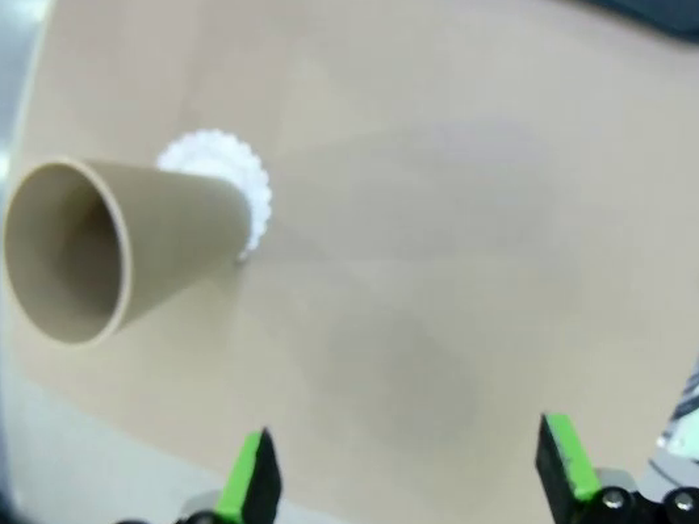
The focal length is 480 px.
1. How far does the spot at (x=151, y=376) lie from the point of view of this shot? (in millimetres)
approx. 374 mm
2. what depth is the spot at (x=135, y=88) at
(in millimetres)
approx. 334 mm
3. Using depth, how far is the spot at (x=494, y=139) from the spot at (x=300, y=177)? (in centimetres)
approx. 13.1 cm
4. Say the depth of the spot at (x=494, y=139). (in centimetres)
approx. 29.4 cm
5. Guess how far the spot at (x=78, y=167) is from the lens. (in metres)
approx. 0.176 m
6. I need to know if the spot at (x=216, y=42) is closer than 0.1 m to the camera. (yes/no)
no
